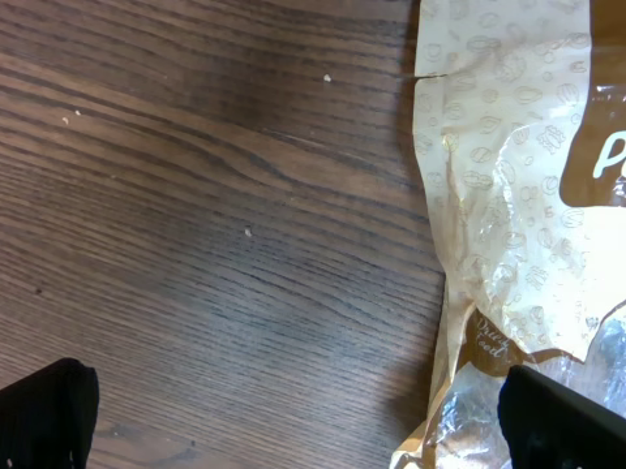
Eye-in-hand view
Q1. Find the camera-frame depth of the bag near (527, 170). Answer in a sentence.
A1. By my estimate, the bag near (527, 170) is 4.7 inches from the camera.

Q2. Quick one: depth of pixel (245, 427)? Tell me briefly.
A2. From the lens, pixel (245, 427) is about 7.9 inches away.

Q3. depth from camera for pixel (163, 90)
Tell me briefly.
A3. The distance between the lens and pixel (163, 90) is 5.8 inches.

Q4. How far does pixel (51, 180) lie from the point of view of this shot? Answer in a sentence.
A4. Relative to the camera, pixel (51, 180) sits at a depth of 6.4 inches.

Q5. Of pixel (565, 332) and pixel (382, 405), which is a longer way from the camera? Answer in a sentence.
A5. When pixel (565, 332) and pixel (382, 405) are compared by camera distance, the farther is pixel (382, 405).

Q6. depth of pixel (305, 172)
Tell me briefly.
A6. In camera coordinates, pixel (305, 172) has a depth of 6.0 inches.

